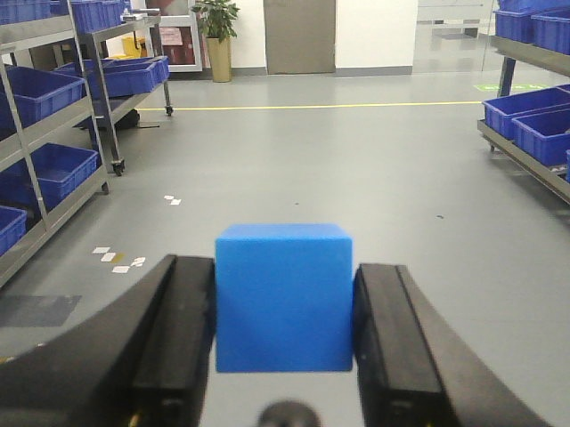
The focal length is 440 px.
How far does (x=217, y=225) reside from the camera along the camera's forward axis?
2191mm

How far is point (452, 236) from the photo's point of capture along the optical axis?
6.600 ft

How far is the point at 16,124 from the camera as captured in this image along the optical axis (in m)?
1.737

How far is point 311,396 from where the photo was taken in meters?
1.273

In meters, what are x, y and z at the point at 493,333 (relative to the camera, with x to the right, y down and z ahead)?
(0.724, 0.461, 1.465)

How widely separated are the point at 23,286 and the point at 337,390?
4.308 ft

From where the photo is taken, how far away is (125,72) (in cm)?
317.4

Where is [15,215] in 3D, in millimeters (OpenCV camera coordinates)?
(-1023, 90, 1773)

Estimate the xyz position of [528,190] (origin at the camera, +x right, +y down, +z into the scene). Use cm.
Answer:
(136.3, -1.3, 238.4)

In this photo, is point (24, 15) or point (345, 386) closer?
point (345, 386)

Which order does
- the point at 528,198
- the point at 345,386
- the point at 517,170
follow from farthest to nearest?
the point at 517,170 > the point at 528,198 > the point at 345,386

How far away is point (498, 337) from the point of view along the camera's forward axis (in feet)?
4.748

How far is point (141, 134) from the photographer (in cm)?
359.0

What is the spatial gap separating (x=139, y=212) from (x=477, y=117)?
2.748m

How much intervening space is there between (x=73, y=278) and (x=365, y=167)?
1.758 metres

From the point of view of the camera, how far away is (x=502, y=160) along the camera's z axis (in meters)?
2.762

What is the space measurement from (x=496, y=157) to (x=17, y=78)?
277.5 cm

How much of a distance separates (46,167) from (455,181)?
2.272 meters

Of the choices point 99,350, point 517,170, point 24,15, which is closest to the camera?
point 99,350

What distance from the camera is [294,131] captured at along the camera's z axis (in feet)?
11.501

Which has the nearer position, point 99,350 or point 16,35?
point 99,350

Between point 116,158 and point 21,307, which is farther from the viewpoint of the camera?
point 116,158

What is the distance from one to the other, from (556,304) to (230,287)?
1822 mm
